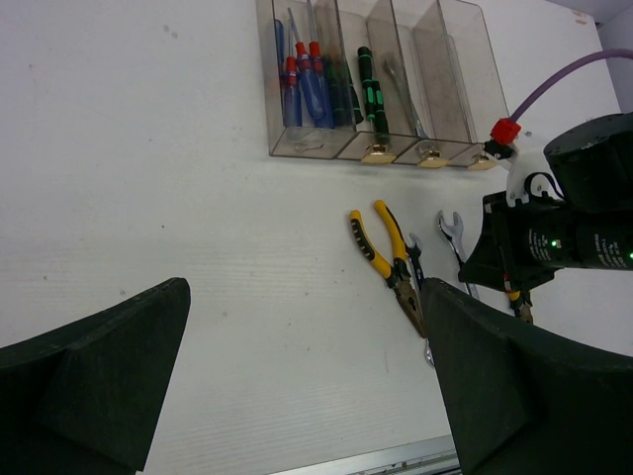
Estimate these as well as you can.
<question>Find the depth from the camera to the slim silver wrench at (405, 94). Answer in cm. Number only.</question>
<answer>48.7</answer>
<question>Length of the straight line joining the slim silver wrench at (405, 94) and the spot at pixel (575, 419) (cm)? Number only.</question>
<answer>48.3</answer>
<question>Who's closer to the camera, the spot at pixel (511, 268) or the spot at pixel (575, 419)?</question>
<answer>spot at pixel (575, 419)</answer>
